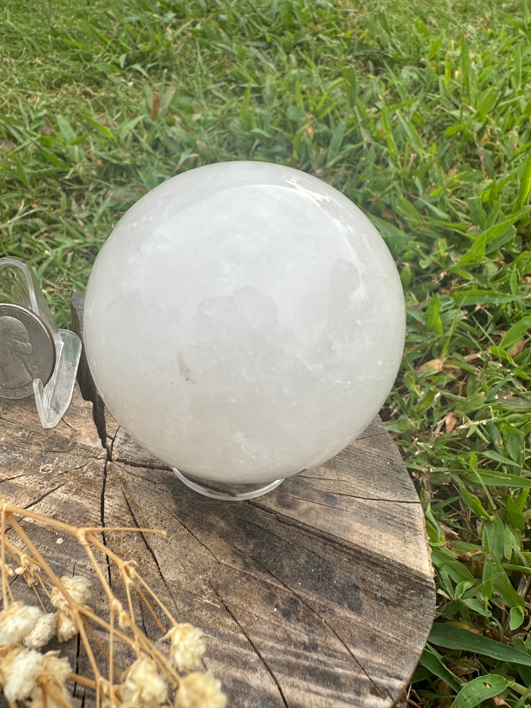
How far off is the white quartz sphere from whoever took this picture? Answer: 19.6 cm
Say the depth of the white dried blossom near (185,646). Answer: 17.4 cm
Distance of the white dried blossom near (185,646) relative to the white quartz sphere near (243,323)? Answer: 7.1 cm
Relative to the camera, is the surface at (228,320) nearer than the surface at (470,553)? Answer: Yes
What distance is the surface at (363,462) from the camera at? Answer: 26.5 cm
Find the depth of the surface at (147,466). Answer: 25.6 cm
